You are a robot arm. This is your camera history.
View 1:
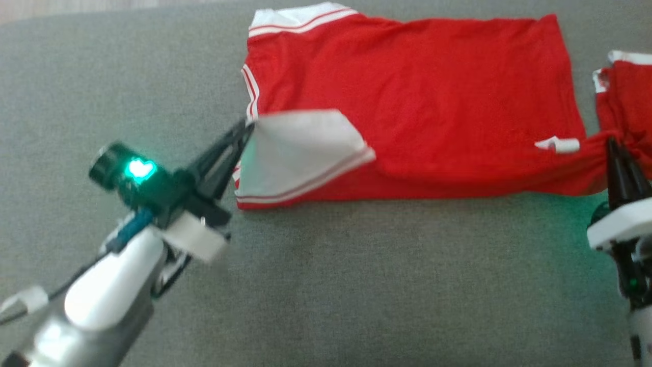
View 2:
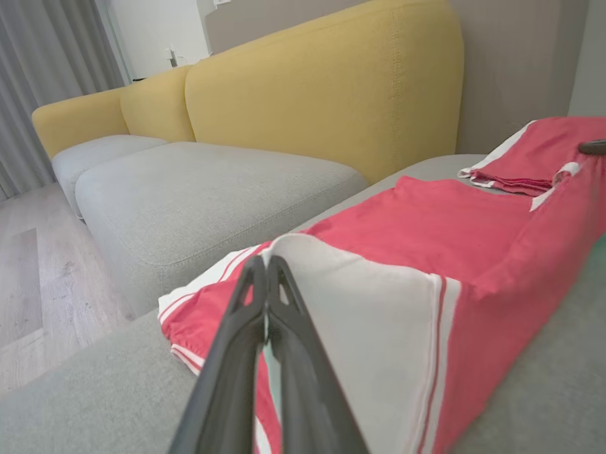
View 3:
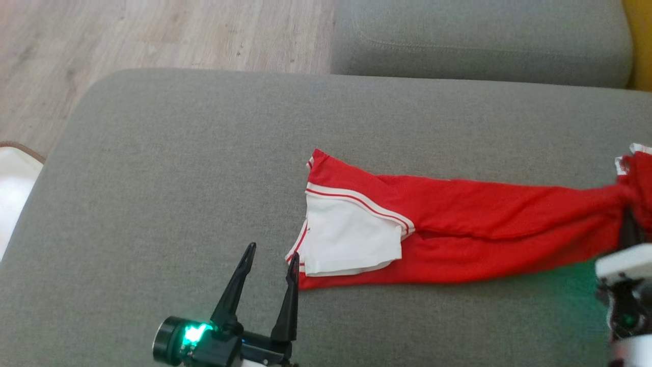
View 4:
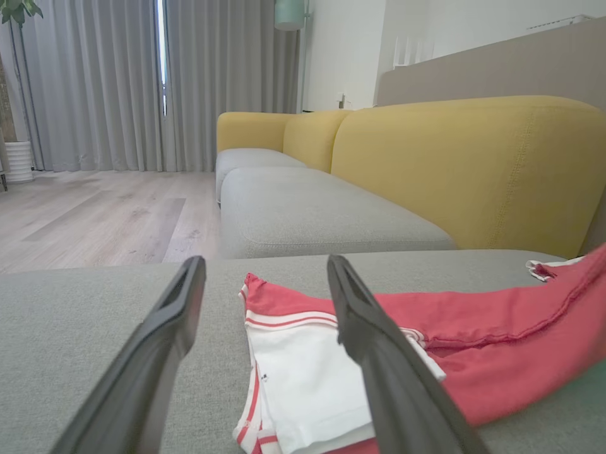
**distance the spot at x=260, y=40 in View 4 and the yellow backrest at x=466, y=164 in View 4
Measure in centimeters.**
322.4

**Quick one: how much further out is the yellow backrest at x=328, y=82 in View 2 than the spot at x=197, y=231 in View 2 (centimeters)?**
25.0

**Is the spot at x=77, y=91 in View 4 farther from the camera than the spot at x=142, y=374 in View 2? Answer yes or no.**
Yes

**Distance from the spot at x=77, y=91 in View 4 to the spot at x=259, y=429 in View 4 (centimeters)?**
396.7

